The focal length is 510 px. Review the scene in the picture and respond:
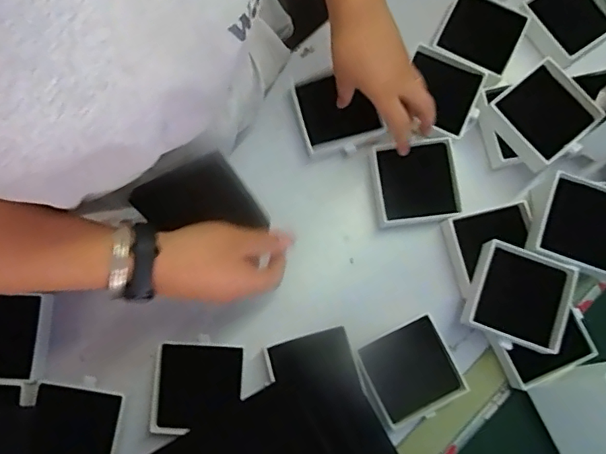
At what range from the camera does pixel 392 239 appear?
1.903 feet

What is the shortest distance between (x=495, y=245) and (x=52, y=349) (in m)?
0.467

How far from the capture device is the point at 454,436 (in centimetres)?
55.1

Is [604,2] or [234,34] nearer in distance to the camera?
[234,34]

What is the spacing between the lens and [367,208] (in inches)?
23.37

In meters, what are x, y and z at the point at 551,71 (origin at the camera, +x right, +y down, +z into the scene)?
(0.276, -0.173, 0.570)

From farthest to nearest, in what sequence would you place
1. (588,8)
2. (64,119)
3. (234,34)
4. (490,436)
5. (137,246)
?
1. (588,8)
2. (490,436)
3. (137,246)
4. (234,34)
5. (64,119)

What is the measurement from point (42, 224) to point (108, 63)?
16.8cm

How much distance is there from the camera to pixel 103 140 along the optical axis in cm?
26.2

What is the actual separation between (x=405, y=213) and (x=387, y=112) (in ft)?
0.363

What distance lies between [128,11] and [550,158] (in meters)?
0.455

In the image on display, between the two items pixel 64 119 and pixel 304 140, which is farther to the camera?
pixel 304 140

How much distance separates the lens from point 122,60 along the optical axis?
24.3 cm

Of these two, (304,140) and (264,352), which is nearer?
(264,352)

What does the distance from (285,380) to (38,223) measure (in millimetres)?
283

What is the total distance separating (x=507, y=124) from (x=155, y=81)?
1.365 feet

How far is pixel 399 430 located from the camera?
20.39 inches

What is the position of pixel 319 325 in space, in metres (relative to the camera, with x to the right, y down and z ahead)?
(0.017, 0.104, 0.539)

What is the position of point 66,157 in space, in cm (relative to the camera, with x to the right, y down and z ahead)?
(-11.9, -3.5, 25.6)

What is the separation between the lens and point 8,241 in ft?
1.130

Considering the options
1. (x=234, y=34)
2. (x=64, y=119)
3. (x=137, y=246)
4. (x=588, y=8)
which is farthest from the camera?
(x=588, y=8)

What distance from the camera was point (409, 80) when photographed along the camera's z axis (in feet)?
1.633

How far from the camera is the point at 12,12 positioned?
204 millimetres
